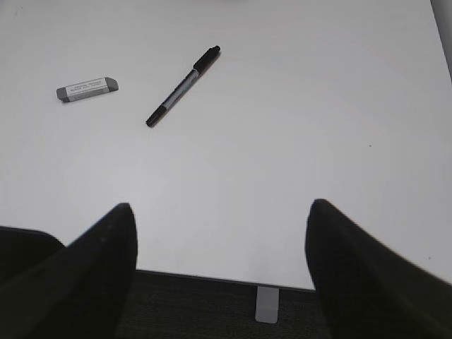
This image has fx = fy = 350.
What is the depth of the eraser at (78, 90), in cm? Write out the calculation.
Real size ~ 6.4 cm
Opposite edges: (58, 96), (116, 82)
Apparent size = sqrt((116 - 58)**2 + (96 - 82)**2) = 60 px
Depth = focal length * real size / apparent size = 350 * 6.4 / 60 = 37.3 cm
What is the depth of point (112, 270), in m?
0.097
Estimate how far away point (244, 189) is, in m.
0.351
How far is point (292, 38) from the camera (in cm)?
45.3
